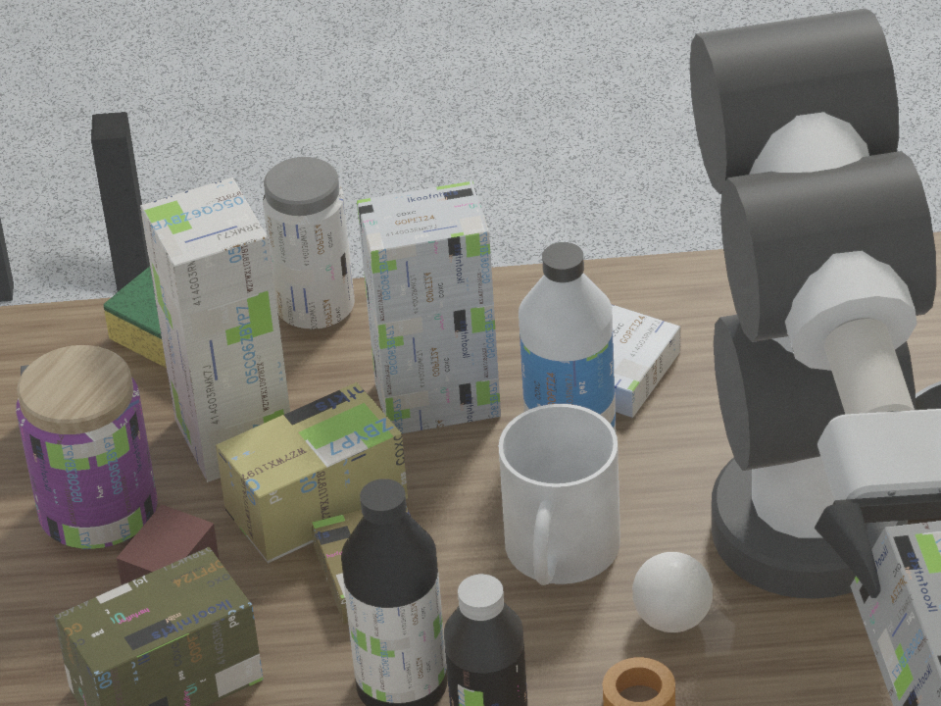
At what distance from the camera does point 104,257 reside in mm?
3919

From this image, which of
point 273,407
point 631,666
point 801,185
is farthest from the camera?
point 273,407

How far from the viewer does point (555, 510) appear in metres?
2.172

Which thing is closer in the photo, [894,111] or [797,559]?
[894,111]

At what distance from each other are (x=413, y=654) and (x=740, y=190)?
1.289 feet

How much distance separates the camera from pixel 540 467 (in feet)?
7.392

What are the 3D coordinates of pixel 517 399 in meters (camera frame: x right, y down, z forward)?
(0.036, 0.036, 2.368)

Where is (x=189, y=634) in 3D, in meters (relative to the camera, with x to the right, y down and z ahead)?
(-0.192, 0.192, 2.101)

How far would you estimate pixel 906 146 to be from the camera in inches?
157.39

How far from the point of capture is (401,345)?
2.286m

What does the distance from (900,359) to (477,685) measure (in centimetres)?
36.3

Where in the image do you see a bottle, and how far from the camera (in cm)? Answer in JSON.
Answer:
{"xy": [567, 337], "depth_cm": 222.7}

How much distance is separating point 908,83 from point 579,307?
1964 mm

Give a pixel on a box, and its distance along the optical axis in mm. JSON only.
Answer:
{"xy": [163, 639], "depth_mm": 2096}

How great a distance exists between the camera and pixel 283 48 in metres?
4.227

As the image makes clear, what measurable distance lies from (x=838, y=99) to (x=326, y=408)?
1.566ft

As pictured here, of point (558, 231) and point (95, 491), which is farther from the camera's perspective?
point (558, 231)

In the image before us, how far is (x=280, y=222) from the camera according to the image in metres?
2.364

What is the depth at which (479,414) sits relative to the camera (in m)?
2.348
